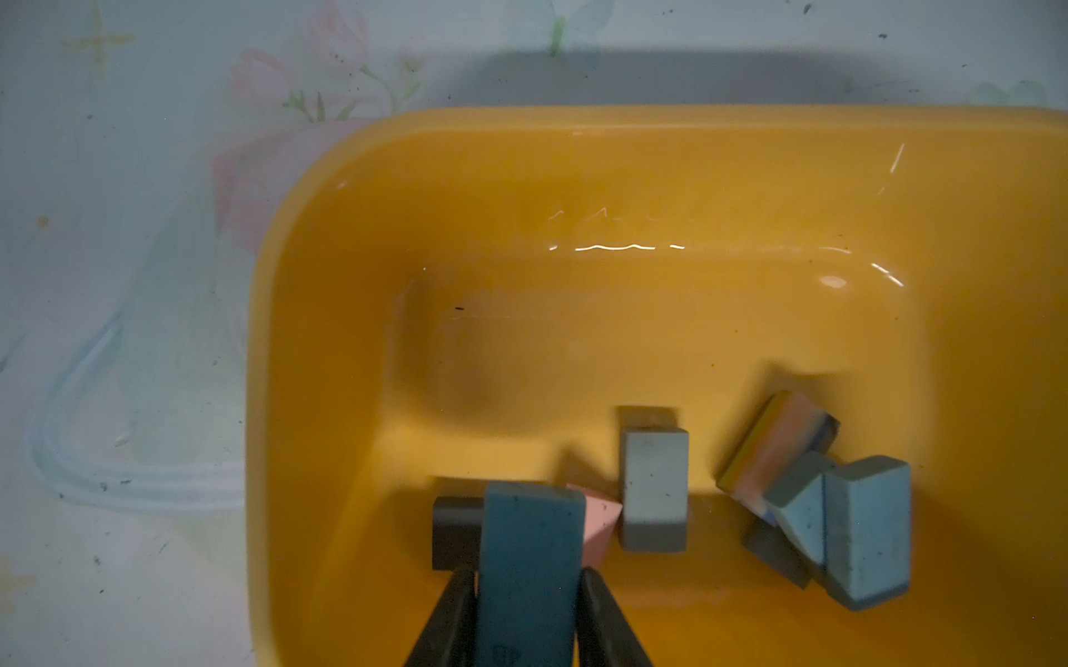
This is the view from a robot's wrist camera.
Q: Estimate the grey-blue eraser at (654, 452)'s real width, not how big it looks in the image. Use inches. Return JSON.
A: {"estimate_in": 1.0}
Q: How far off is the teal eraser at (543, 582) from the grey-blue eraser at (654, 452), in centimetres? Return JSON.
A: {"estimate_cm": 7.7}
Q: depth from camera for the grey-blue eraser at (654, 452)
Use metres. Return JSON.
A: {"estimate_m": 0.141}
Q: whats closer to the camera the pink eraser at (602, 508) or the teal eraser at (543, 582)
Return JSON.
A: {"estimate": "teal eraser"}
